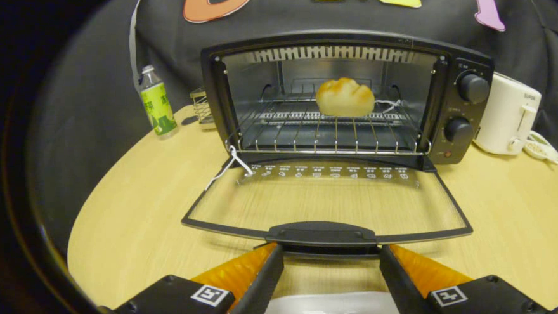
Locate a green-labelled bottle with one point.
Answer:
[156,101]

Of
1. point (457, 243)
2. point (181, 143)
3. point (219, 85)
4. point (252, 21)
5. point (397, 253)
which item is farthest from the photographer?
point (252, 21)

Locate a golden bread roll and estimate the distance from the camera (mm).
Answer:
(345, 97), 213 mm

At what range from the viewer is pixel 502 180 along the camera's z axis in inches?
6.38

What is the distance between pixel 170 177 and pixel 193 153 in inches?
2.77

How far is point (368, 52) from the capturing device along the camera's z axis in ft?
0.54

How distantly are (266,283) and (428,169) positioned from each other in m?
0.22

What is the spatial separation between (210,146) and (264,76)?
0.560 ft

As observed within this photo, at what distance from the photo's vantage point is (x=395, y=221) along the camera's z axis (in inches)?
6.79

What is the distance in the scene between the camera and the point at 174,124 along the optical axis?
447 millimetres

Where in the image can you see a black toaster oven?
(463,98)

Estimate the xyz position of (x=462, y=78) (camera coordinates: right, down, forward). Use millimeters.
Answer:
(178, -100, 129)

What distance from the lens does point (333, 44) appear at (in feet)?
0.54

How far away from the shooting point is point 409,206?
181 millimetres

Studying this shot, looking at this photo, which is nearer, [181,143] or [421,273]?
[421,273]

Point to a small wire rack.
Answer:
(202,106)

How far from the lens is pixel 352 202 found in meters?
0.21

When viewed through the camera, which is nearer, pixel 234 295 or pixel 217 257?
pixel 234 295

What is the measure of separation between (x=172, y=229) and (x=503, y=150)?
21.62 inches

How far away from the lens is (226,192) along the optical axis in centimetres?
26.0

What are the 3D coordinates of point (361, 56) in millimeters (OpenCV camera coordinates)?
(75, -120, 172)

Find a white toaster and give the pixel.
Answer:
(506, 115)
